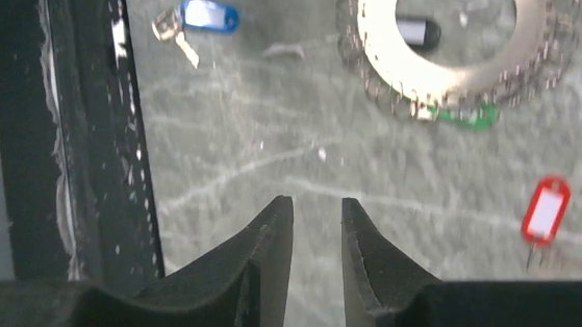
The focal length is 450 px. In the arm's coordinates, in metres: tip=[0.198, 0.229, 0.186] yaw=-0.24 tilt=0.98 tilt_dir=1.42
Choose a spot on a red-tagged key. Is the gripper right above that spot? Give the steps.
Red-tagged key: at (549, 203)
Going straight down, the gripper lands at: (355, 199)
Error right in the picture ≈ 0.132 m
Error up in the picture ≈ -0.002 m
Picture right, in the arm's axes = (cos(yaw), sin(yaw)) = (cos(-0.24), sin(-0.24)) = (0.971, -0.238)
Picture up, in the arm's axes = (-sin(yaw), cos(yaw)) = (0.238, 0.971)
Move = error right × picture right + error up × picture up = 0.132 × (0.971, -0.238) + (-0.002) × (0.238, 0.971) = (0.128, -0.033) m
Target = tip + move = (0.198, 0.229) + (0.128, -0.033) = (0.326, 0.196) m
Length of the move = √(0.128² + (-0.033)²) = 0.132 m
Lined up (within 0.02 m)? 0.132 ≥ 0.02, so no
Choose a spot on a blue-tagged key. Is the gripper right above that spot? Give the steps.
Blue-tagged key: at (211, 16)
Going straight down, the gripper lands at: (355, 199)
Error right in the picture ≈ -0.112 m
Error up in the picture ≈ 0.141 m
Picture right, in the arm's axes = (cos(yaw), sin(yaw)) = (cos(-0.24), sin(-0.24)) = (0.971, -0.238)
Picture up, in the arm's axes = (-sin(yaw), cos(yaw)) = (0.238, 0.971)
Move = error right × picture right + error up × picture up = -0.112 × (0.971, -0.238) + 0.141 × (0.238, 0.971) = (-0.075, 0.164) m
Target = tip + move = (0.198, 0.229) + (-0.075, 0.164) = (0.123, 0.393) m
Length of the move = √((-0.075)² + 0.164²) = 0.180 m
Lined up (within 0.02 m)? 0.180 ≥ 0.02, so no
